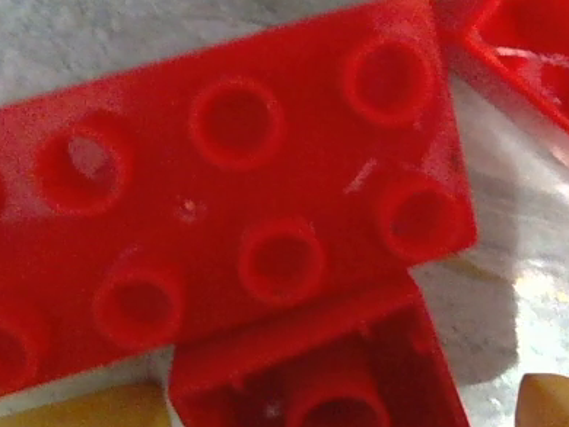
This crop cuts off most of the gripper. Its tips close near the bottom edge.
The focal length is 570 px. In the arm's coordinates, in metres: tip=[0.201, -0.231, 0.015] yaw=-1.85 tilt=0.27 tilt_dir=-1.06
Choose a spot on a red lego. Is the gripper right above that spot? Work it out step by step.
Red lego: at (324, 417)
Spot straight below the gripper: (334, 408)
Gap right in the picture ≈ -0.005 m
Gap up in the picture ≈ 0.010 m
Picture right, in the arm's axes = (cos(yaw), sin(yaw)) = (cos(-1.85), sin(-1.85)) = (-0.276, -0.961)
Picture up, in the arm's axes = (-sin(yaw), cos(yaw)) = (0.961, -0.276)
Move = gap right · picture right + gap up · picture up = -0.005 · (-0.276, -0.961) + 0.010 · (0.961, -0.276) = (0.011, 0.002) m
Target = tip + move = (0.201, -0.231) + (0.011, 0.002) = (0.212, -0.229) m
Distance to move = √(0.011² + 0.002²) = 0.011 m
Lined up (within 0.02 m)? 0.011 < 0.02, so yes
